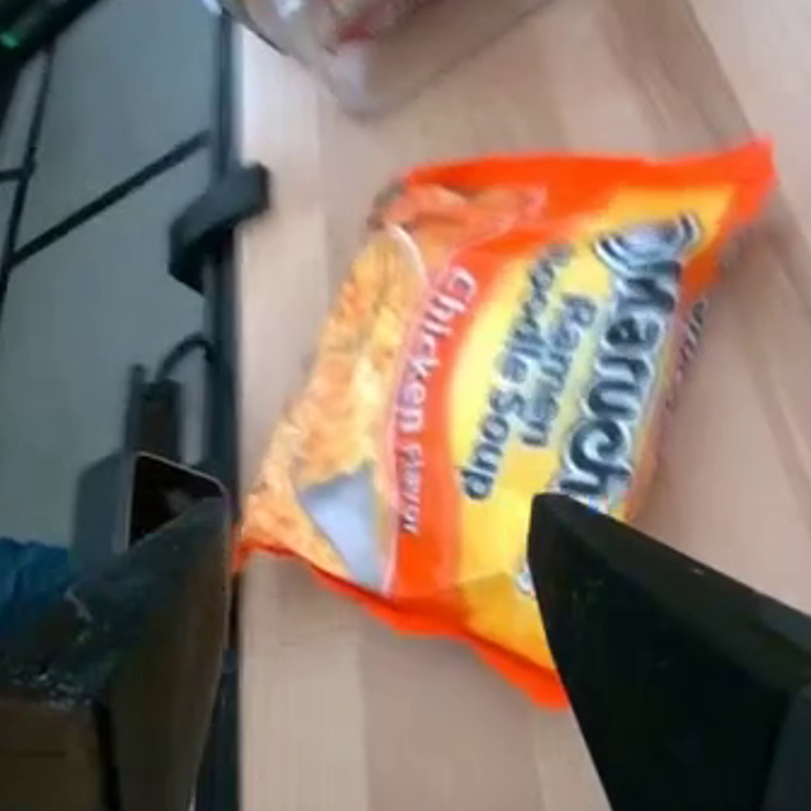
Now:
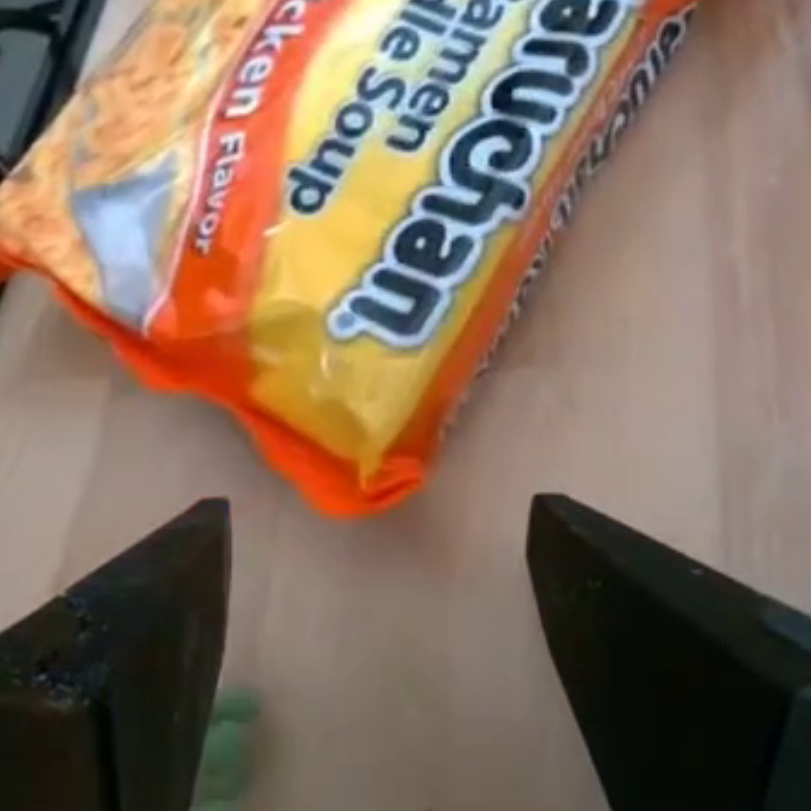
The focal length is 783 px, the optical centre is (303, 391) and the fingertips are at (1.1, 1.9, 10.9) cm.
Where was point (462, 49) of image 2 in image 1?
[558, 367]
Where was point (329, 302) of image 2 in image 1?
[512, 562]
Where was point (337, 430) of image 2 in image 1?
[538, 648]
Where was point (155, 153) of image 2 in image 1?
[353, 457]
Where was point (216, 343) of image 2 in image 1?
[438, 597]
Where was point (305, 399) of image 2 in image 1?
[511, 629]
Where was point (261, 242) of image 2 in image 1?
[453, 523]
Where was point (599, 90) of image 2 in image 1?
[661, 383]
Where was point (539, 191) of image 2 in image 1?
[638, 467]
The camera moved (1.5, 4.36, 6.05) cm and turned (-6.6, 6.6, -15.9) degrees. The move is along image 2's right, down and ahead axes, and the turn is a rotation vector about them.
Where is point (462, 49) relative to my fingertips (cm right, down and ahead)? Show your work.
In image 1: (558, 367)
Lens distortion: small
Without the rotation = (558, 367) rotated by (6.6, -6.6, 15.9) degrees = (473, 336)
Disparity in y = 336 - 49 = 287 px
Pixels from centre = 336 - 391 = -55 px
Depth = (focal length * move down - pixels from centre * move ahead) / disparity = (783 * 4.36 - (-55) * 6.05) / 287 = (3413.88 - (-332.75)) / 287 = 3746.63 / 287 = 13.1 cm
Right of the camera = (x - centre x) * depth / focal length = (462 - 303) * 13.1 / 783 = 2.7 cm
Down from the camera = (y - centre y) * depth / focal length = (49 - 391) * 13.1 / 783 = -5.7 cm
From the fingertips = (right, down, depth) - fingertips = (2.7, -5.7, 13.1) - (1.1, 1.9, 10.9) = (1.6, -7.6, 2.2) cm
If I closed now, would that point be between the fingertips? no
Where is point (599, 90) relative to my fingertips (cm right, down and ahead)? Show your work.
In image 1: (661, 383)
Lens distortion: small
Without the rotation = (661, 383) rotated by (6.6, -6.6, 15.9) degrees = (559, 378)
Disparity in y = 378 - 90 = 288 px
Pixels from centre = 378 - 391 = -13 px
Depth = (focal length * move down - pixels from centre * move ahead) / disparity = (783 * 4.36 - (-13) * 6.05) / 288 = (3413.88 - (-78.65)) / 288 = 3492.53 / 288 = 12.1 cm
Right of the camera = (x - centre x) * depth / focal length = (599 - 303) * 12.1 / 783 = 4.6 cm
Down from the camera = (y - centre y) * depth / focal length = (90 - 391) * 12.1 / 783 = -4.7 cm
From the fingertips = (right, down, depth) - fingertips = (4.6, -4.7, 12.1) - (1.1, 1.9, 10.9) = (3.5, -6.6, 1.2) cm
If I closed now, would that point be between the fingertips? no
